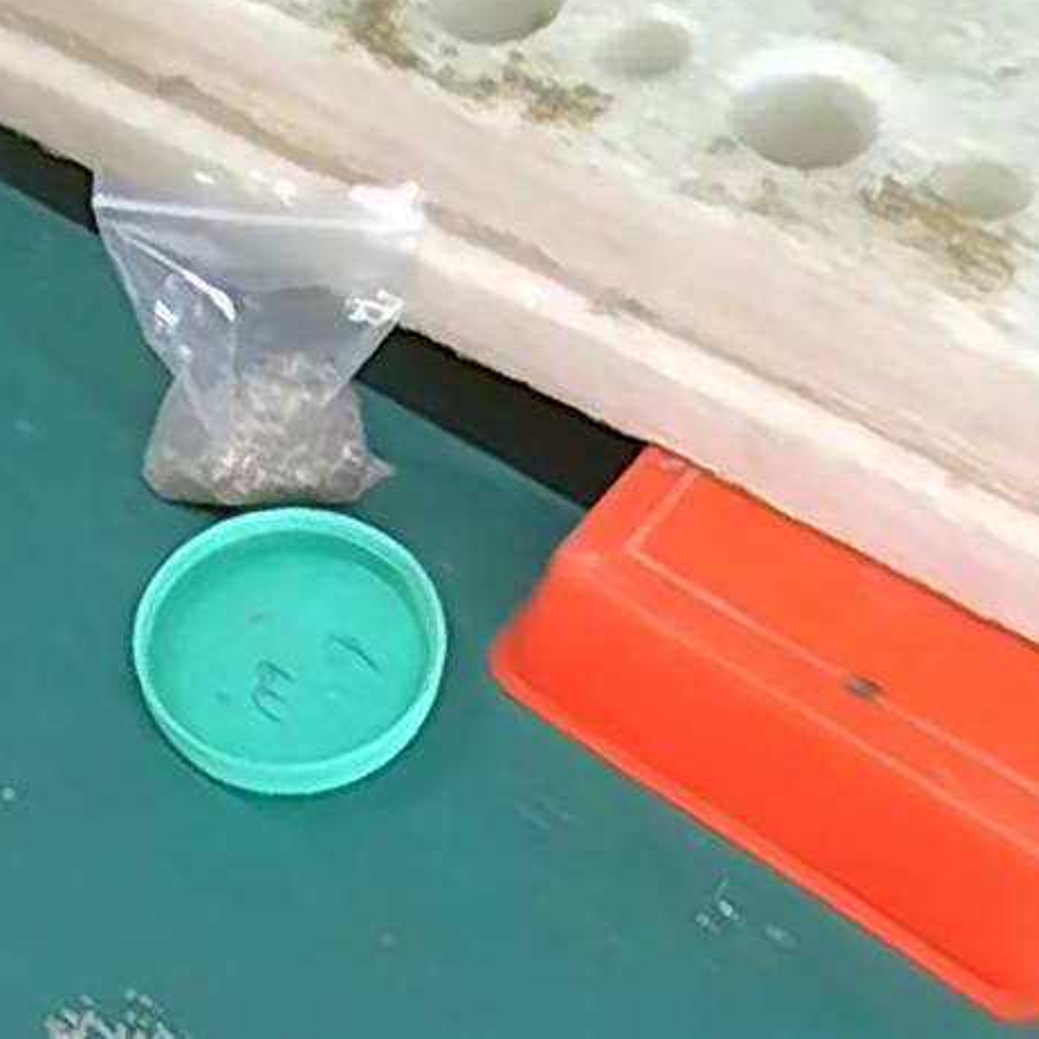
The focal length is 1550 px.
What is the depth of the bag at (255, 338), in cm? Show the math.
Edges: (251, 185), (251, 506)
Physical span ≈ 7.3 cm
Span in the image = 506 - 185 = 321 px
Distance from the camera = focal length × physical span / span in the image = 1550 × 7.3 / 321 = 35.2 cm
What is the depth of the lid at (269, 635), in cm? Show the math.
Edges: (130, 646), (448, 646)
Physical span ≈ 7.1 cm
Span in the image = 448 - 130 = 318 px
Distance from the camera = focal length × physical span / span in the image = 1550 × 7.1 / 318 = 34.6 cm
